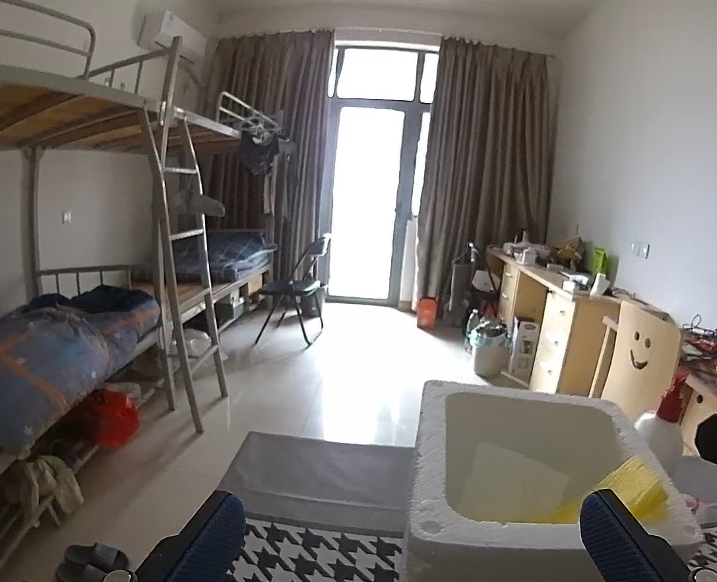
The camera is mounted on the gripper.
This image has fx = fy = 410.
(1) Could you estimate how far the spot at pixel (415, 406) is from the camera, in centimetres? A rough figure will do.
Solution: Approx. 205 cm.
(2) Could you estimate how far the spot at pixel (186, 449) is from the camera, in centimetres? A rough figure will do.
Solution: Approx. 154 cm.
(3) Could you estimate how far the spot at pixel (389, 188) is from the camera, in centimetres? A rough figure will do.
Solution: Approx. 372 cm.
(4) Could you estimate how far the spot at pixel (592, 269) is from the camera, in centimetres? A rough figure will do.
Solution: Approx. 237 cm.
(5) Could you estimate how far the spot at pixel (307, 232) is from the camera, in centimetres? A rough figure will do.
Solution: Approx. 364 cm.
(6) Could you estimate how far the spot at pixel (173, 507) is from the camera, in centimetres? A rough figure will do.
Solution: Approx. 119 cm.
